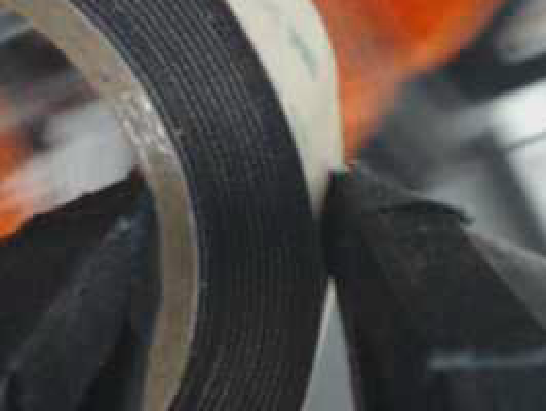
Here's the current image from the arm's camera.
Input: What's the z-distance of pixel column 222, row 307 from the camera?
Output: 15.3 centimetres.
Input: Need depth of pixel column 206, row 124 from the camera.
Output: 14.7 centimetres.
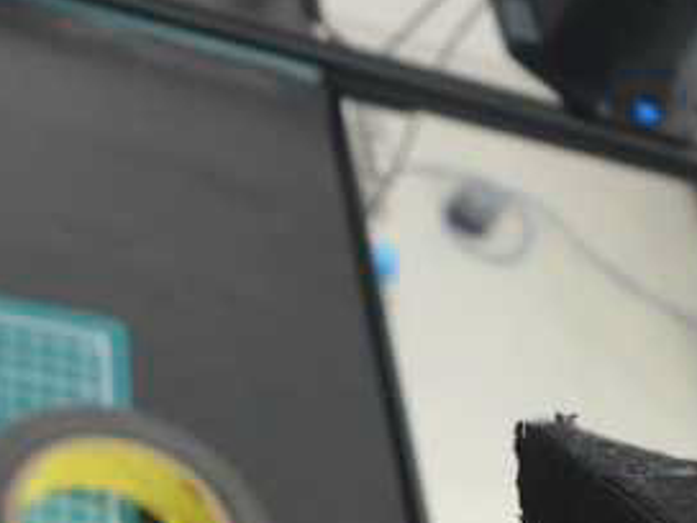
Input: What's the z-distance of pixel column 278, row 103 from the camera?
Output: 84.6 centimetres.
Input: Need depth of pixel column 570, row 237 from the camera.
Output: 235.3 centimetres.
